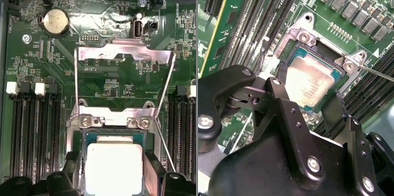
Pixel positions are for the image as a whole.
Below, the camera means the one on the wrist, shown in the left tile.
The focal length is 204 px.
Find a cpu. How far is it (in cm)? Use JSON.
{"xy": [114, 162], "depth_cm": 14.7}
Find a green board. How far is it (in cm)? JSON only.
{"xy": [106, 78], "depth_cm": 16.7}
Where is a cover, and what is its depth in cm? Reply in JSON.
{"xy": [124, 51], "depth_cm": 16.5}
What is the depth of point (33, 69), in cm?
16.5
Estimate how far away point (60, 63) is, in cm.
16.6
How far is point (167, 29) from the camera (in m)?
0.171
